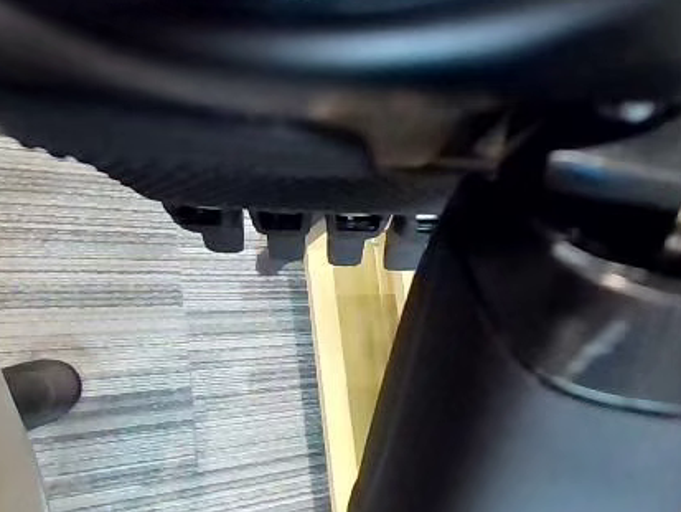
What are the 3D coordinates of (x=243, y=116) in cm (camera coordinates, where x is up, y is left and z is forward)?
(1.3, 0.9, 4.9)

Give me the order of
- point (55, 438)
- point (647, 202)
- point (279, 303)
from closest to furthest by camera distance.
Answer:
point (647, 202)
point (55, 438)
point (279, 303)

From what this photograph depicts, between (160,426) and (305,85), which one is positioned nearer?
(305,85)

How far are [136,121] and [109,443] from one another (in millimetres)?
540

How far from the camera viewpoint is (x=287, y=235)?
0.353ft

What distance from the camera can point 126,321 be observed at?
53.3cm

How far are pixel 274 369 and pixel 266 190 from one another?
556 mm

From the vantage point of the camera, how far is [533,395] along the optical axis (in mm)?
39

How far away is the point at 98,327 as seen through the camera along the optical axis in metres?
0.519

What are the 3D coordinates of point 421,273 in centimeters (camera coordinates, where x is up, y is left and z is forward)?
(-0.2, -0.9, 5.3)

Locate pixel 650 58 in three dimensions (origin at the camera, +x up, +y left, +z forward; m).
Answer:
(0.016, -0.026, 0.044)

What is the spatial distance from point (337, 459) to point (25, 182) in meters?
0.442

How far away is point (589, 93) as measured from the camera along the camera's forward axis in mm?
47

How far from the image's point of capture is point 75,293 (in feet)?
1.698

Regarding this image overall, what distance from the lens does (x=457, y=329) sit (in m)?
0.044

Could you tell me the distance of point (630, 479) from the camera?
0.038 metres

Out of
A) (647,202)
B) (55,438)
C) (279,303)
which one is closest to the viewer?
(647,202)

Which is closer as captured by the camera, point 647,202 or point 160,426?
point 647,202

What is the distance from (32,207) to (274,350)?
306mm

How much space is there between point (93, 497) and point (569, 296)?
0.571 m

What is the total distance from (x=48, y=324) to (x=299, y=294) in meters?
0.285

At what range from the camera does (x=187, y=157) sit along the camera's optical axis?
5.5 centimetres

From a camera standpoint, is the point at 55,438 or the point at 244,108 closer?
the point at 244,108
